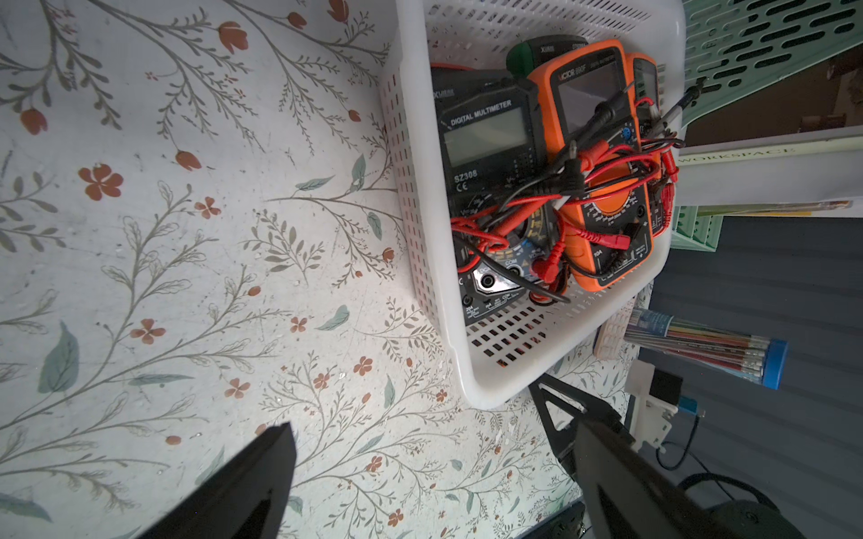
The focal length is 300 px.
> Distance between end-effector fingertips and the white perforated basket seen at (504,349)?
(A) 16.7 cm
(B) 28.2 cm
(C) 47.6 cm
A
> Along the hand's up/down axis, how far is the matt orange plastic multimeter seen at (580,79) from the gripper's pointing line?
(A) down by 10.4 cm
(B) up by 10.4 cm
B
> Along the approach vector, what's the offset from the TCP to the matt orange plastic multimeter seen at (580,79)?
(A) 13.8 cm
(B) 19.4 cm
B
